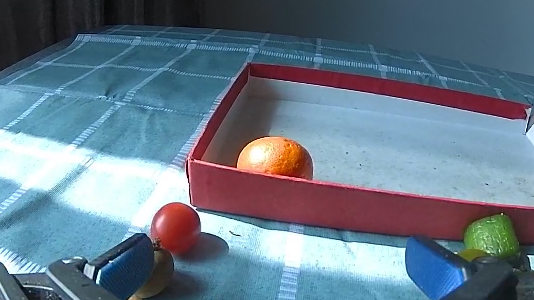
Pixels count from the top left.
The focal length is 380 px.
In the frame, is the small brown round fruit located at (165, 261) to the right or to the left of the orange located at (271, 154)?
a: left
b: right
a
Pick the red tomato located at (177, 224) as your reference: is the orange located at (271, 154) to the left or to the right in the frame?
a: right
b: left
a
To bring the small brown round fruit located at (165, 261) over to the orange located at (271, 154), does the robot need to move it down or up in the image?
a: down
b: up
b
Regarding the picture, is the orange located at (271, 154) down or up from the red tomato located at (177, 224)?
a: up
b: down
a
